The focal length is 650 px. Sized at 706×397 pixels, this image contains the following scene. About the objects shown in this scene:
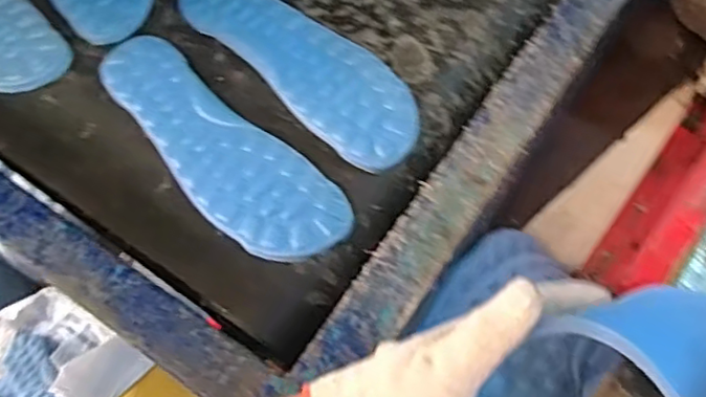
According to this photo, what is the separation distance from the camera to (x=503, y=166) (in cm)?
47.5

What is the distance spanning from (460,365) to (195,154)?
27.9 centimetres

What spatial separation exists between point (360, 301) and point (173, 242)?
0.477ft

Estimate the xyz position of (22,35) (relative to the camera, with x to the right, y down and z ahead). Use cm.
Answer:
(-28.0, -13.8, 55.3)

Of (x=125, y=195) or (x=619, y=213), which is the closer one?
(x=125, y=195)

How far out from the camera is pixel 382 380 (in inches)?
12.09

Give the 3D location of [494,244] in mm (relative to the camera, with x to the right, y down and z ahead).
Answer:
(110, 36, 504)

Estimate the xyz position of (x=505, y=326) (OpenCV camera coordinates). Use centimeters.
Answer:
(6.9, 5.8, 29.3)

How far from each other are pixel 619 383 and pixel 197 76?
384 millimetres

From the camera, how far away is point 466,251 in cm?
50.9

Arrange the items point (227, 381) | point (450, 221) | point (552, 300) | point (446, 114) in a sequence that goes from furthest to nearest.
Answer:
point (446, 114) → point (450, 221) → point (227, 381) → point (552, 300)

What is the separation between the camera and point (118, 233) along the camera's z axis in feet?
1.57

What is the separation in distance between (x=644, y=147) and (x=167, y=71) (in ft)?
1.40

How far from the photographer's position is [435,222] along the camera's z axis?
0.46m

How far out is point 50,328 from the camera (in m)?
0.94

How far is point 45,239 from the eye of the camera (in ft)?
1.52

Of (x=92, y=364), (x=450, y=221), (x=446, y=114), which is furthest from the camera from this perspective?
(x=92, y=364)

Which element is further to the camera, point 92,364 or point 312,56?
point 92,364

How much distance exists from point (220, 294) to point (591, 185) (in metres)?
0.35

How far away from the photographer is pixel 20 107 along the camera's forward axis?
52.6 centimetres

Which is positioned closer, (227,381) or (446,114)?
(227,381)

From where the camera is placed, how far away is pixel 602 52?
0.58m

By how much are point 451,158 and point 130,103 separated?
257mm
